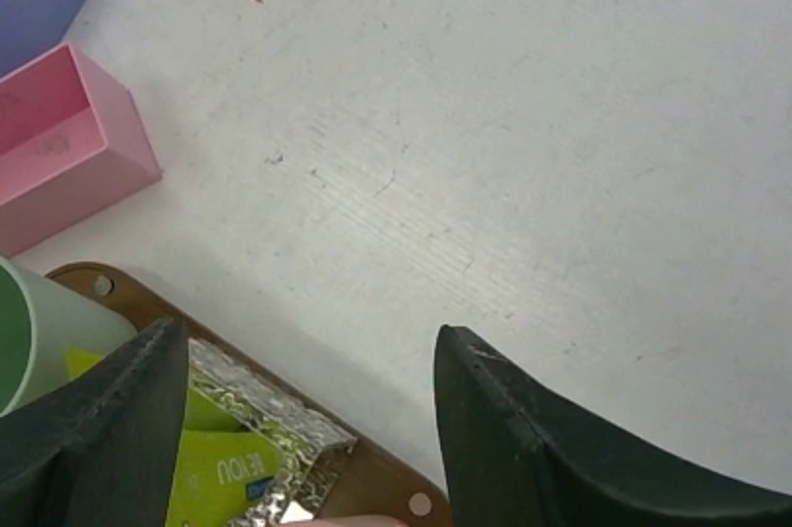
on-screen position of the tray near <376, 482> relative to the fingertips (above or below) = below
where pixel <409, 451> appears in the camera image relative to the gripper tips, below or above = below
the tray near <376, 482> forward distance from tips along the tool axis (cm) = 8.4
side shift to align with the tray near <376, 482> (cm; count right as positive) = 3.1
